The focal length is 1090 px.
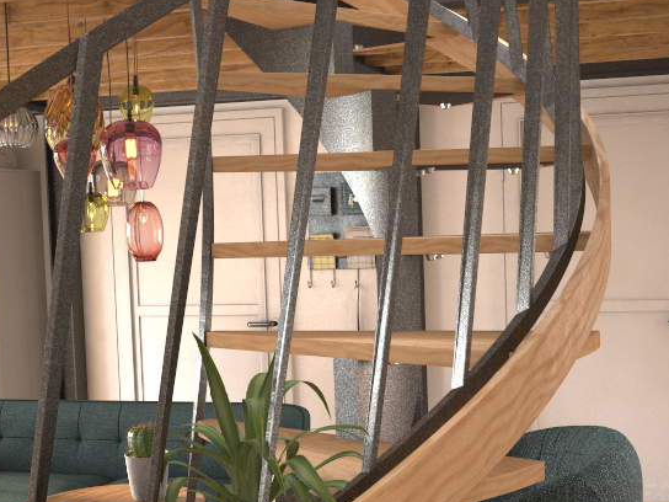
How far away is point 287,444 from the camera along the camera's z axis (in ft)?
7.51

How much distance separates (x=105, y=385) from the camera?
695cm

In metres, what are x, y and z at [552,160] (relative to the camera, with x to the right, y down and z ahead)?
(0.58, -0.24, 2.86)

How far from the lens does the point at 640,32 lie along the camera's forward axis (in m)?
4.64

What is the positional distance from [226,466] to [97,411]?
344cm

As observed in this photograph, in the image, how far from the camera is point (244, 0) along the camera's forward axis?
3052mm

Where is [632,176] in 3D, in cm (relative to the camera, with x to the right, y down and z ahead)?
(163, -41, 591)

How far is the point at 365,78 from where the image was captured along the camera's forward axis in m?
3.08

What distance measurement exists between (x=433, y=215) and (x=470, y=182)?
13.6ft

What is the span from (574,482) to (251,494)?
1.14 meters

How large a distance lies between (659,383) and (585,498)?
3254 millimetres

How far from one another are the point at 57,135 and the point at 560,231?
7.53ft

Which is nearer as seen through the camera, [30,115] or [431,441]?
[431,441]

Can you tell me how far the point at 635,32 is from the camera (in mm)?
4642

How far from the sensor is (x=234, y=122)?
6.59 metres

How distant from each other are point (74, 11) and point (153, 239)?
2.87ft

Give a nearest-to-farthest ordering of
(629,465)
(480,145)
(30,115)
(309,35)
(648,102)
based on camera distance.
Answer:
(480,145)
(629,465)
(309,35)
(30,115)
(648,102)

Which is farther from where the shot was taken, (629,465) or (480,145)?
(629,465)

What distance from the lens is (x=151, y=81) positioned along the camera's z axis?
5786 mm

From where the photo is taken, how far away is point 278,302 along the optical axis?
21.5 ft

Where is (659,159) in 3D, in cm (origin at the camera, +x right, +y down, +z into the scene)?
(177, -50, 586)

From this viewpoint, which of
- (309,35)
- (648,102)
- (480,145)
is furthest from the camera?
(648,102)

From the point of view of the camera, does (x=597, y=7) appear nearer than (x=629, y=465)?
No
